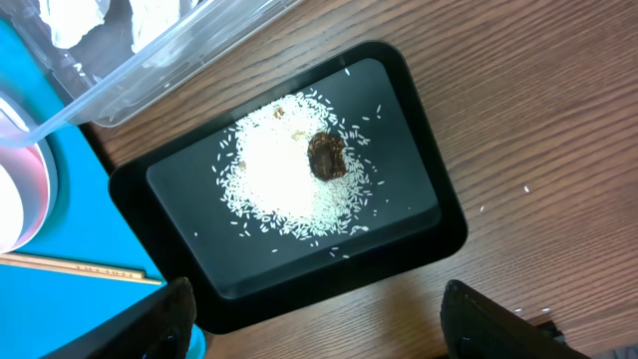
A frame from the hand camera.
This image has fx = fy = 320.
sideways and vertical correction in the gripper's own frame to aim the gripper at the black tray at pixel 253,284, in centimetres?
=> 6.8 centimetres left; 17.6 centimetres down
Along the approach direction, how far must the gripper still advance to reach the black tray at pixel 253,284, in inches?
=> 7.7 inches
